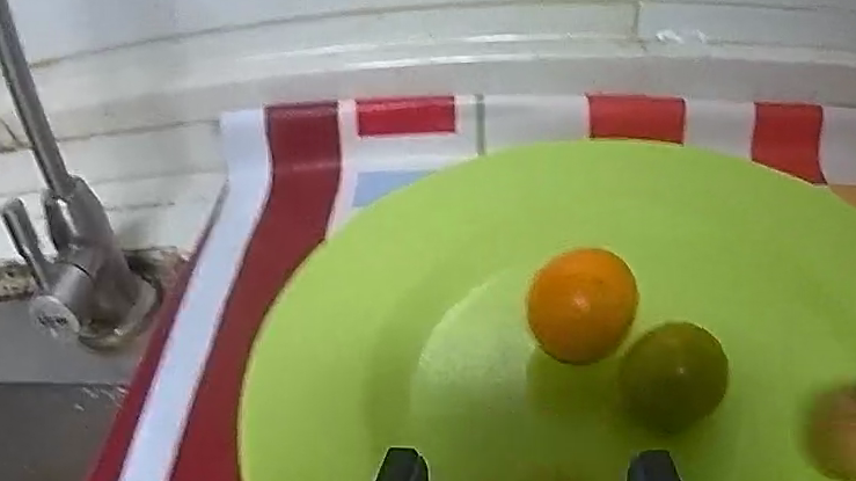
Operator: Which side of the frame should the arm head for if it wants to avoid the lime-green plate seen at (767, 221): left or right?
Robot: Left
Operator: If you cut the picture in two and binned the half without the part of the lime-green plate seen at (767, 221), which half, left or right, did you bin?
Robot: Left
Operator: Which side of the frame should the arm head for if it wants to touch the orange fruit seen at (582, 303): left or right?
Robot: Right
Operator: Poking the orange fruit seen at (582, 303) so it moves toward the image's vertical centre line: left or right side?
Robot: Right
